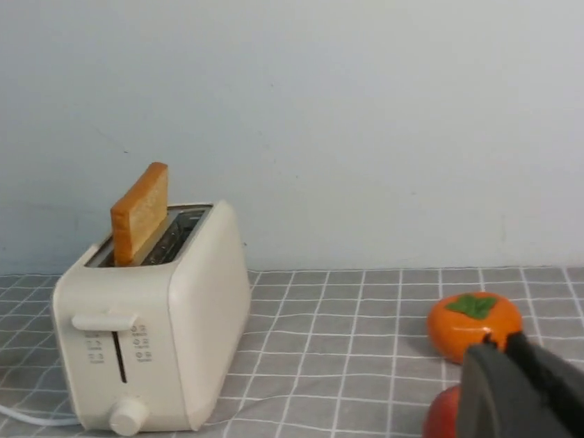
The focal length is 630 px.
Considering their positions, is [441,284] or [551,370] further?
[441,284]

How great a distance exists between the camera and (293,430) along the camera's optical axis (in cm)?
58.6

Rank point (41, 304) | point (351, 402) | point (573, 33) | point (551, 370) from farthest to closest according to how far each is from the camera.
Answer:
point (41, 304), point (573, 33), point (351, 402), point (551, 370)

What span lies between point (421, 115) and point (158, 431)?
0.478 m

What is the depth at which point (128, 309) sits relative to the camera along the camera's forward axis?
20.52 inches

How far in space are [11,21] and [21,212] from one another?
280 millimetres

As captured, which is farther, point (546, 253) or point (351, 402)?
point (546, 253)

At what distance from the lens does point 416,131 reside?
79.8 cm

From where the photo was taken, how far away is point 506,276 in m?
0.821

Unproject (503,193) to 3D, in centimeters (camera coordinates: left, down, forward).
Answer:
(-26.5, -3.2, 81.4)

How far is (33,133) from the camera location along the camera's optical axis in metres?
0.878

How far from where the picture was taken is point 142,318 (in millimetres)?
524

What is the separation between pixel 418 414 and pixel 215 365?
19.5 cm

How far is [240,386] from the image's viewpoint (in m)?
0.655

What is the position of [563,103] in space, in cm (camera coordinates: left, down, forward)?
(-31.4, -13.4, 76.0)

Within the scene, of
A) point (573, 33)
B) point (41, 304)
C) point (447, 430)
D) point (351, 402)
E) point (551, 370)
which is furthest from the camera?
point (41, 304)

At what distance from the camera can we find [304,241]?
88.4 centimetres

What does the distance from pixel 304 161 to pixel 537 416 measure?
75.5 centimetres

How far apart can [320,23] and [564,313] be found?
43.4cm

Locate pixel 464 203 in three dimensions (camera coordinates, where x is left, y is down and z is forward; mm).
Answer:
(-220, -20, 827)

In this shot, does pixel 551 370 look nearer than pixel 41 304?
Yes

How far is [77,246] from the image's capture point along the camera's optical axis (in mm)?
944

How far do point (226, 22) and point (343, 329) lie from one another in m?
0.396
